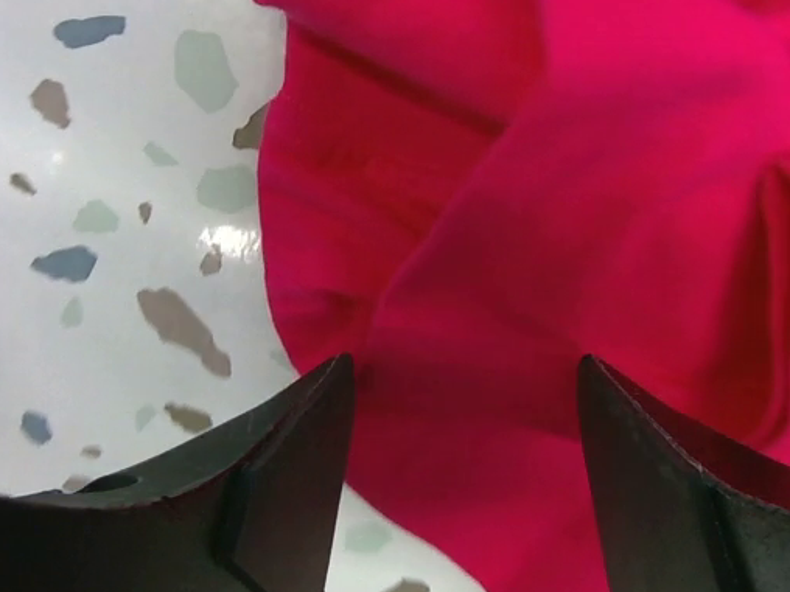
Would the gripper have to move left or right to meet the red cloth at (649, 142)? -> The answer is right.
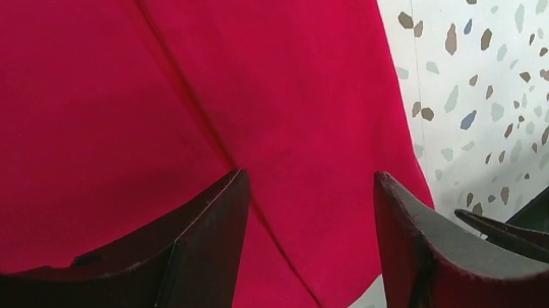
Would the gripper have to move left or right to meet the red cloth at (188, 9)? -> The answer is left.
